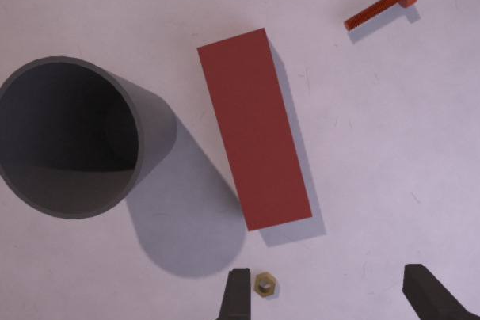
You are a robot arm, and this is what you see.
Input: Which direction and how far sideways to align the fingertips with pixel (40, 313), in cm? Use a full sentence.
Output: Relative to the jaws, the side-to-side position of pixel (40, 313) is 21.6 cm left.
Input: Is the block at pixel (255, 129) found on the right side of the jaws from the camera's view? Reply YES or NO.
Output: NO
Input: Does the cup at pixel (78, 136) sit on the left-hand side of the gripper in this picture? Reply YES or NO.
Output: YES
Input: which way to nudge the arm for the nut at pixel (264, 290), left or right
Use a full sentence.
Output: To bring the tool in line with the nut at pixel (264, 290), nudge it left.
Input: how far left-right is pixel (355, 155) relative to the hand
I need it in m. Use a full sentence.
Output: Seen from the wrist camera, pixel (355, 155) is offset from the fingertips by 0.044 m right.
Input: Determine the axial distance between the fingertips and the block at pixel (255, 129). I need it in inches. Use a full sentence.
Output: The fingertips would come level with the block at pixel (255, 129) after a forward move of 4.2 in.
